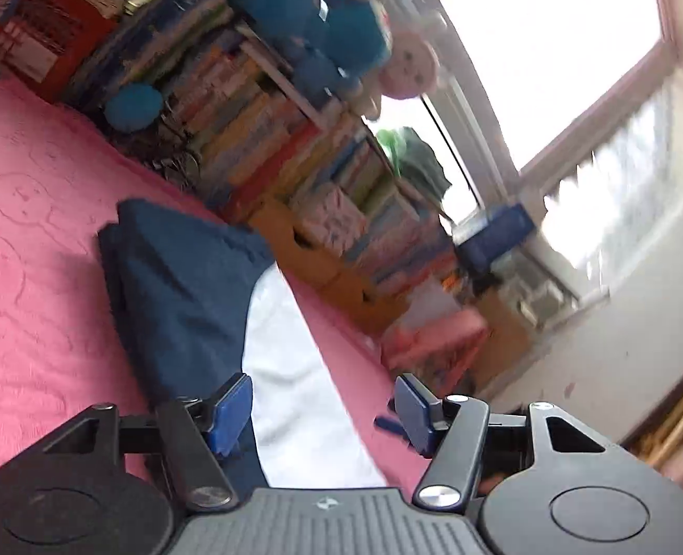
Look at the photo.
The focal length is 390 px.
What distance separates point (18,326) from point (433,245) in millimeters? 872 mm
Tell me how much more distant point (550,374) is than point (619,466). I need it in millimeters. 790 mm
Point (563,335) — depth in millimeters? 875 mm
I'd like the distance from the camera to point (531,414). I need it in millimeters. 83 mm
Please report the distance between the lens and point (433,245). I need it in millimeters. 927 mm
